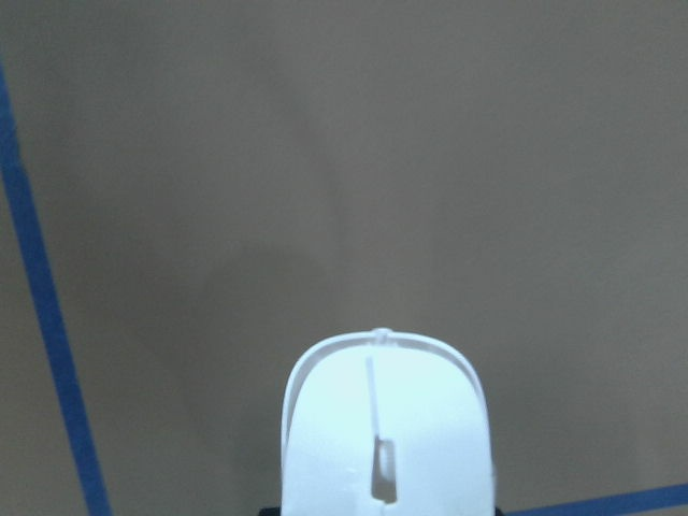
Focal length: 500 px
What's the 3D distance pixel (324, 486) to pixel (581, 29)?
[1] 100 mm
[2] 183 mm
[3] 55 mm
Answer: 2
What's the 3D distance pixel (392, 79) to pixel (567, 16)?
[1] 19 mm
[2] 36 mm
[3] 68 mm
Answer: 3
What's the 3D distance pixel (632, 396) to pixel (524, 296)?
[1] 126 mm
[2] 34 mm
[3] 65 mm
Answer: 3
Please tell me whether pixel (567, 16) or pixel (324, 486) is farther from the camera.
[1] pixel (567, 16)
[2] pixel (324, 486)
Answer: 1
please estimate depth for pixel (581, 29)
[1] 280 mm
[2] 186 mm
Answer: 2
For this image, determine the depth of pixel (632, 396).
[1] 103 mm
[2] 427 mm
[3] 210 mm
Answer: 3
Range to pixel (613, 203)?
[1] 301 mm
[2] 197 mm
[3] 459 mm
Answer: 2
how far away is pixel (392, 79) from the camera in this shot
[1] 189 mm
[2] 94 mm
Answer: 1
